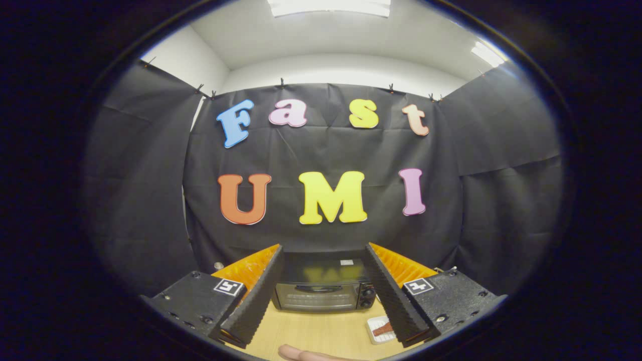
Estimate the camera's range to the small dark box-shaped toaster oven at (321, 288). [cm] About 38.0 cm.
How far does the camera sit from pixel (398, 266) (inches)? Depth: 3.7 in.
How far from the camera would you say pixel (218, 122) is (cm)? Pixel (218, 122) sits about 81.1 cm away.
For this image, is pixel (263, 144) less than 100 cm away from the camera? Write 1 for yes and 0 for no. 1
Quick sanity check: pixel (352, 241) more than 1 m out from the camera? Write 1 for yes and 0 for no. 0
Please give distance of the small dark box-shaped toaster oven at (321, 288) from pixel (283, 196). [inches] About 21.1 in, straight-line.
